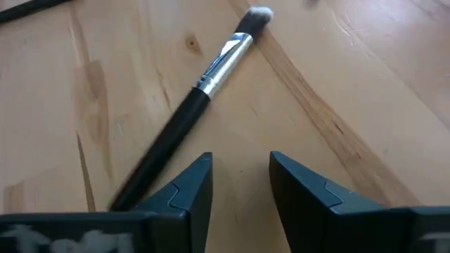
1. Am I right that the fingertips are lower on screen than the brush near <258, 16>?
yes
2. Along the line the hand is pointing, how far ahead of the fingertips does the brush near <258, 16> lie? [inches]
2.7 in
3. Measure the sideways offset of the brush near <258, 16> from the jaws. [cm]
1.2 cm right
